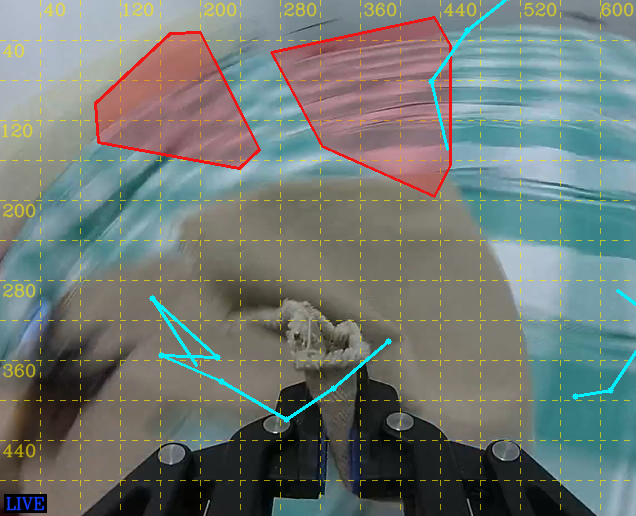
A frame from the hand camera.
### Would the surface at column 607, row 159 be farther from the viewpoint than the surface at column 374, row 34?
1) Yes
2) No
2)

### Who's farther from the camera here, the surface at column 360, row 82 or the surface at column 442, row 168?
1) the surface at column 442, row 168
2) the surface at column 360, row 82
2)

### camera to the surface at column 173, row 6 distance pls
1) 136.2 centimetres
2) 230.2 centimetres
1)

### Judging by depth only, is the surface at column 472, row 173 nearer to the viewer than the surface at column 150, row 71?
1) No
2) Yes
2)

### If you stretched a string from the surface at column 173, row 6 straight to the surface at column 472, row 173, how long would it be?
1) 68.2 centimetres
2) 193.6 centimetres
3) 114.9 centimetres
2)

